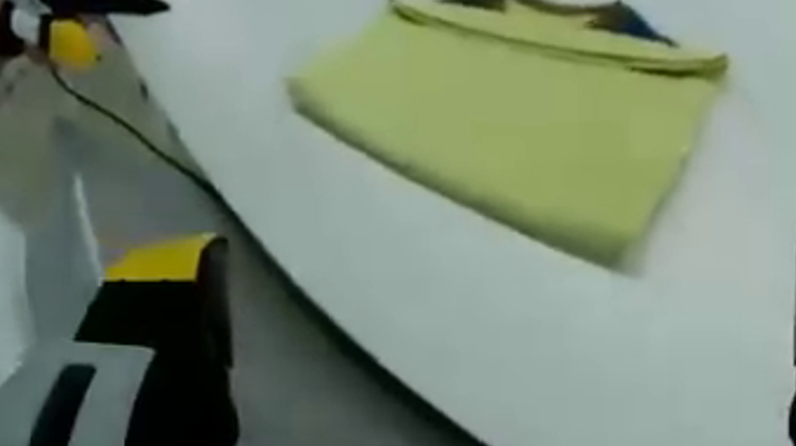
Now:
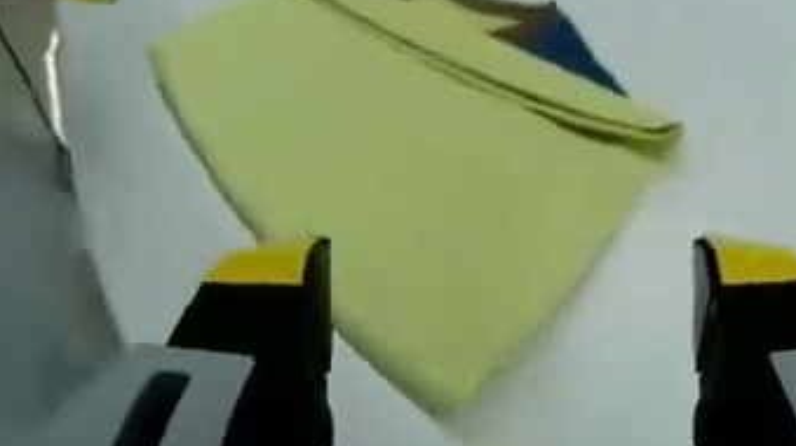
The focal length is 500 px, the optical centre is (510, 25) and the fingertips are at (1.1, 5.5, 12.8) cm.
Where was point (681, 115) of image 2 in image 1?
[724, 51]
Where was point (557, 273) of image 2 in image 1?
[665, 164]
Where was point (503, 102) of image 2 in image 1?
[604, 66]
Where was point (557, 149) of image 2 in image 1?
[647, 87]
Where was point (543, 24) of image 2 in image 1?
[616, 15]
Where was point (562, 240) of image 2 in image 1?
[665, 141]
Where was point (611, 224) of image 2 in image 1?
[695, 129]
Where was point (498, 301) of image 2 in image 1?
[630, 186]
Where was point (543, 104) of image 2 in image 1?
[633, 61]
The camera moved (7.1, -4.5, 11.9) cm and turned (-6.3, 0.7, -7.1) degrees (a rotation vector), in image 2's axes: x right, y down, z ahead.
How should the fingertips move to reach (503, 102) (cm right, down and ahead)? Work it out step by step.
In image 1: (604, 66)
Lens distortion: small
Corrected for the turn = (604, 66) rotated by (6.3, -0.7, 7.1) degrees = (595, 22)
Disparity in x = 595 − 503 = 92 px
Pixels from centre = 595 − 510 = 85 px
Depth = (focal length × move right − pixels from centre × move ahead) ÷ disparity = (500 × 7.1 − 85 × 11.9) ÷ 92 = (3550 − 1011.5) ÷ 92 = 2538.5 ÷ 92 = 27.6 cm
Right of the camera = (x − centre x) × depth ÷ focal length = (503 − 510) × 27.6 ÷ 500 = -0.4 cm
Down from the camera = (y − centre y) × depth ÷ focal length = (102 − 25) × 27.6 ÷ 500 = 4.3 cm
From the fingertips = (right, down, depth) − fingertips = (-0.4, 4.3, 27.6) − (1.1, 5.5, 12.8) = (-1.5, -1.2, 14.8) cm
Between the fingers? no
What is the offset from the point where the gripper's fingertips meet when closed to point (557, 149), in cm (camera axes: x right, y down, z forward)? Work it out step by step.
In image 1: (647, 87)
Lens distortion: small
Corrected for the turn = (647, 87) rotated by (6.3, -0.7, 7.1) degrees = (634, 48)
Disparity in y = 48 − 149 = -101 px
Pixels from centre = 48 − 25 = 23 px
Depth = (focal length × move down − pixels from centre × move ahead) ÷ disparity = (500 × (-4.5) − 23 × 11.9) ÷ (-101) = (-2250 − 273.7) ÷ (-101) = -2523.7 ÷ (-101) = 25.0 cm
Right of the camera ≈ 2.4 cm
Down from the camera ≈ 6.4 cm
From the fingertips = (right, down, depth) − fingertips = (2.4, 6.4, 25.0) − (1.1, 5.5, 12.8) = (1.3, 0.9, 12.2) cm
Between the fingers? no
